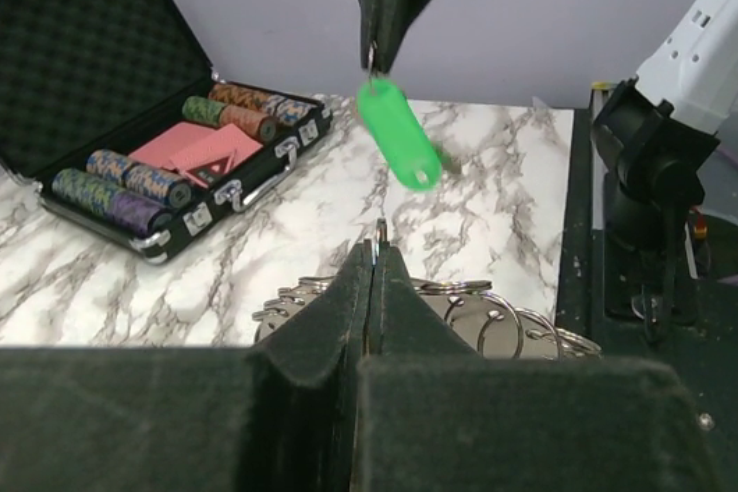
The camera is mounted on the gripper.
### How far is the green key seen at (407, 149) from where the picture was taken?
I'd say 21.7 centimetres.

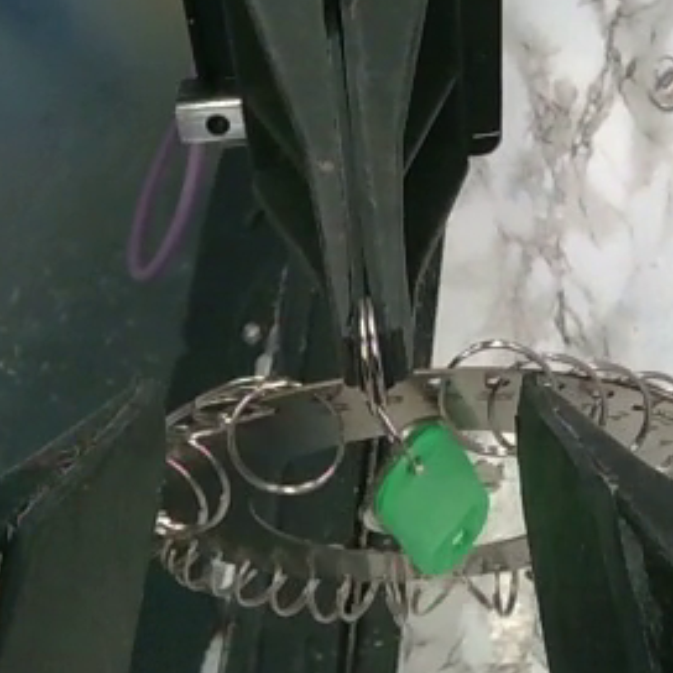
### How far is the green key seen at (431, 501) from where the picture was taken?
I'd say 17.5 centimetres.

